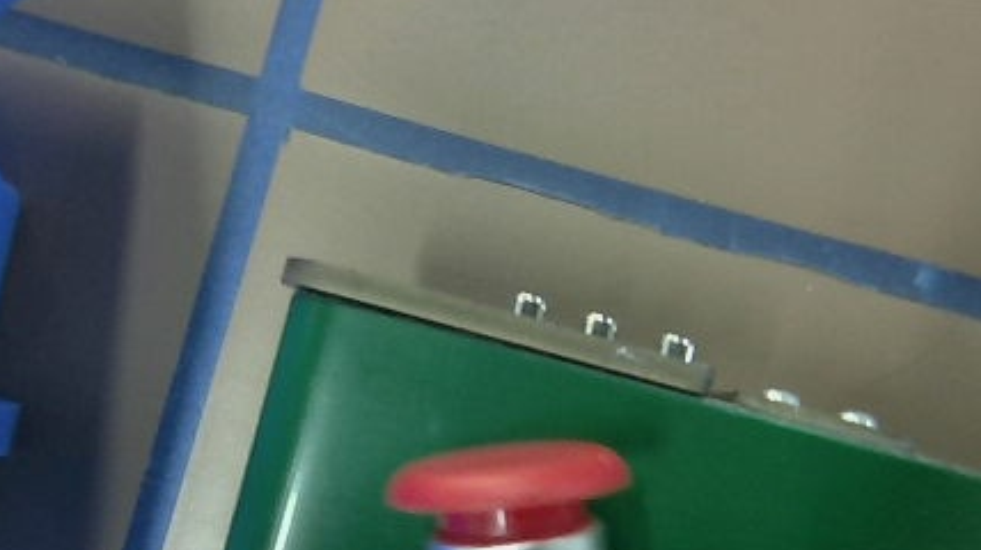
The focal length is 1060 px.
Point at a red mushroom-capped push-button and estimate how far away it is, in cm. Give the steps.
Location: (503, 493)
Opposite edges: (391, 503), (628, 483)
Size in the image = √((628 − 391)² + (503 − 483)²) = 238 px
True size ≈ 4.2 cm
Depth = focal length × true size / size in the image = 1060 × 4.2 / 238 = 18.7 cm
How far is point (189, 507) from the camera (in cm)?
26.7
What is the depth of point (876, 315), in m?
0.259
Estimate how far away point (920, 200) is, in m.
0.259
